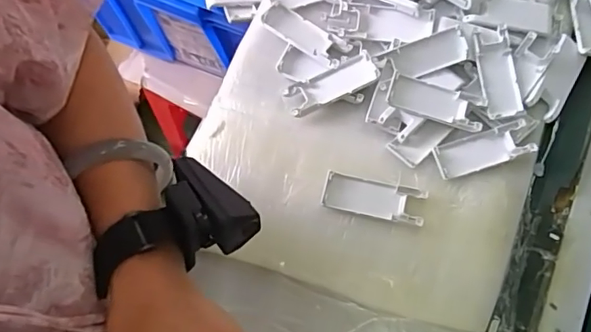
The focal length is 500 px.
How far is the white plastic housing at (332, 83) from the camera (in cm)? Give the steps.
Opposite edges: (289, 108), (376, 64)
Real span ≈ 10.7 cm
Span in pixels = √((376 − 289)² + (108 − 64)²) = 97 px
Distance = focal length × real span ÷ span in pixels = 500 × 10.7 ÷ 97 = 55.2 cm
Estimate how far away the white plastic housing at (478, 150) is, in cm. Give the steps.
Opposite edges: (440, 174), (535, 142)
Real span ≈ 10.7 cm
Span in pixels = √((535 − 440)² + (174 − 142)²) = 100 px
Distance = focal length × real span ÷ span in pixels = 500 × 10.7 ÷ 100 = 53.5 cm
